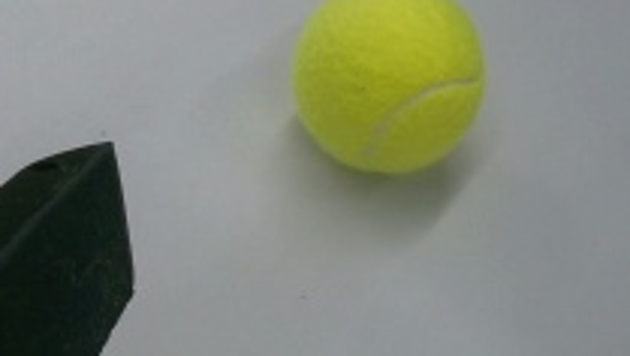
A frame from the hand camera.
Pixel (544,92) lies at roughly 28.8 centimetres from the camera.
The camera sees pixel (589,206) at a depth of 25.1 centimetres.
Measured from the camera, the farther of pixel (88,170) and pixel (577,37) is pixel (577,37).
The actual distance between pixel (577,37) and pixel (435,354) is close to 18.9 centimetres.
In camera coordinates, pixel (435,354) has a depth of 20.4 centimetres.
